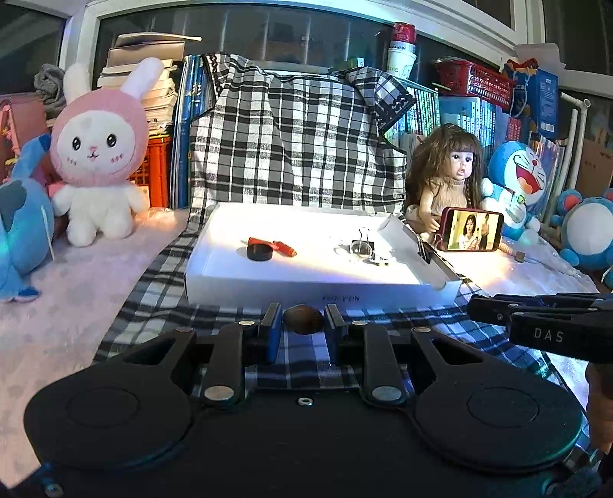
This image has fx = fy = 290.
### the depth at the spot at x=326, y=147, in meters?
0.492 meters.

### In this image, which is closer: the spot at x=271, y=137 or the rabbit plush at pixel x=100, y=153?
The rabbit plush at pixel x=100, y=153.

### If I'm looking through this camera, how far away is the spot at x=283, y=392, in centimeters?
6.1 centimeters.

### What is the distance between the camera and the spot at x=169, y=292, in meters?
0.271 meters.

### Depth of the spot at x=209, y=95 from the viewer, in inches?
17.1 inches.

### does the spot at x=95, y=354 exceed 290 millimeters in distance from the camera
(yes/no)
No.

